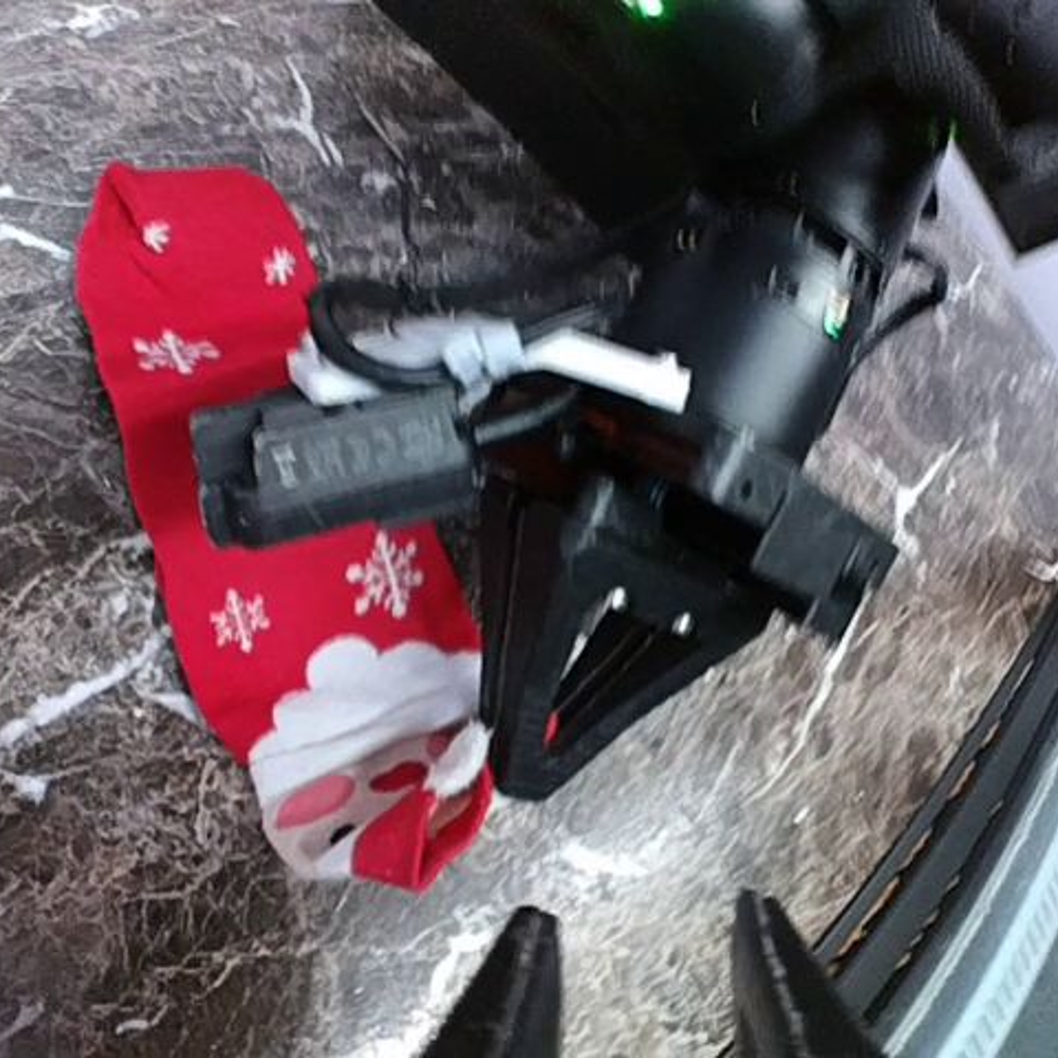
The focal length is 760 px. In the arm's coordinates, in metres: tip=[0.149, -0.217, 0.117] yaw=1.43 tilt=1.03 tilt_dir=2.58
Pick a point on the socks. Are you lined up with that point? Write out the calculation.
Socks: pixel (164, 437)
Where the gripper would land if lowered vertically: (396, 904)
Error right in the image ≈ -0.083 m
Error up in the image ≈ 0.110 m
Image right, in the arm's axes = (cos(yaw), sin(yaw)) = (cos(1.43), sin(1.43)) = (0.140, 0.990)
Image up, in the arm's axes = (-sin(yaw), cos(yaw)) = (-0.990, 0.140)
Move = error right * image right + error up * image up = -0.083 * (0.140, 0.990) + 0.110 * (-0.990, 0.140) = (-0.121, -0.067) m
Goal = tip + move = (0.149, -0.217) + (-0.121, -0.067) = (0.028, -0.284) m
Distance to move = sqrt((-0.121)^2 + (-0.067)^2) = 0.138 m
Lined up (within 0.02 m)? 0.138 >= 0.02, so no
